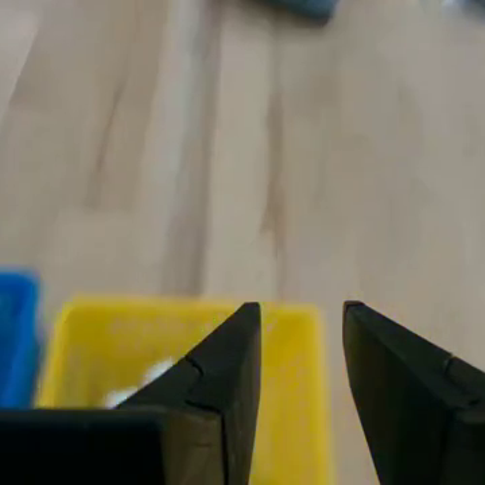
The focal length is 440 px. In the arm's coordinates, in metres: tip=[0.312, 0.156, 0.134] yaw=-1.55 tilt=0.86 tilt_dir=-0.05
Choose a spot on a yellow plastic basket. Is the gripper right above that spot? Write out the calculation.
Yellow plastic basket: pixel (290, 338)
Where the gripper would land: (257, 407)
Offset right in the picture ≈ 0.013 m
Offset up in the picture ≈ 0.025 m
Picture right, in the arm's axes = (cos(yaw), sin(yaw)) = (cos(-1.55), sin(-1.55)) = (0.021, -1.000)
Picture up, in the arm's axes = (-sin(yaw), cos(yaw)) = (1.000, 0.021)
Move = offset right · picture right + offset up · picture up = 0.013 · (0.021, -1.000) + 0.025 · (1.000, 0.021) = (0.025, -0.012) m
Target = tip + move = (0.312, 0.156) + (0.025, -0.012) = (0.337, 0.144) m
Length of the move = √(0.025² + (-0.012)²) = 0.028 m
Lined up (within 0.02 m)? 0.028 ≥ 0.02, so no
